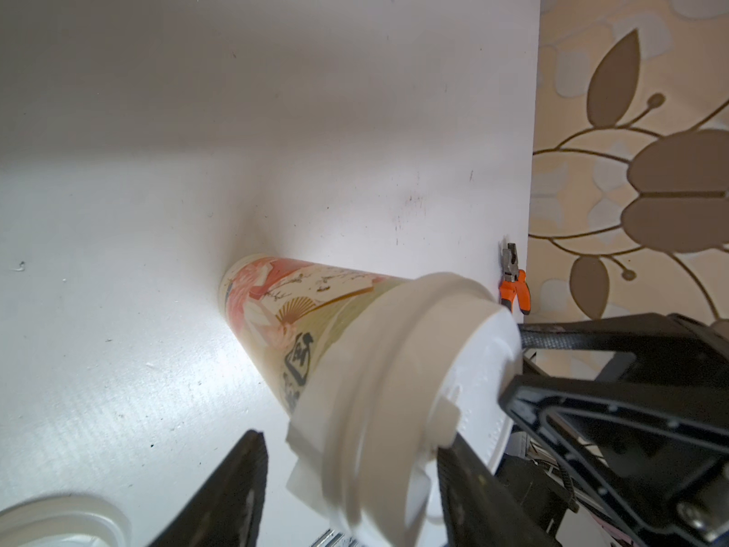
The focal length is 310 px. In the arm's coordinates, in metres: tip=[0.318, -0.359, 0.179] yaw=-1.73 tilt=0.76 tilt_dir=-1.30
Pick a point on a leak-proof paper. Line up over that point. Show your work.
Leak-proof paper: at (309, 428)
Going straight down, the gripper lands at: (352, 446)
Gap right in the image ≈ -0.011 m
Gap up in the image ≈ 0.008 m
Image right, in the arm's axes = (cos(yaw), sin(yaw)) = (cos(-1.73), sin(-1.73)) = (-0.159, -0.987)
Image up, in the arm's axes = (-sin(yaw), cos(yaw)) = (0.987, -0.159)
Move = gap right × image right + gap up × image up = -0.011 × (-0.159, -0.987) + 0.008 × (0.987, -0.159) = (0.010, 0.010) m
Target = tip + move = (0.318, -0.359) + (0.010, 0.010) = (0.328, -0.349) m
Length of the move = √(0.010² + 0.010²) = 0.014 m
Lined up to begin with (within 0.02 m)? 0.014 < 0.02, so yes
